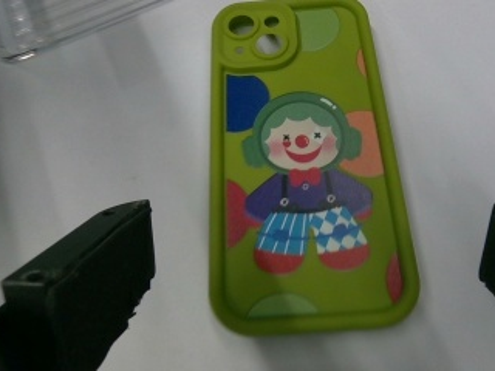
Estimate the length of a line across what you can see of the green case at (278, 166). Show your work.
True size ≈ 7.3 cm
Endpoints: (212, 170), (394, 161)
Size in pixels = √((394 - 212)² + (170 - 161)²) = 182 px
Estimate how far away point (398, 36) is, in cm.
16.9
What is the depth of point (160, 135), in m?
0.156
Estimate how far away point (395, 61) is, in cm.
16.4
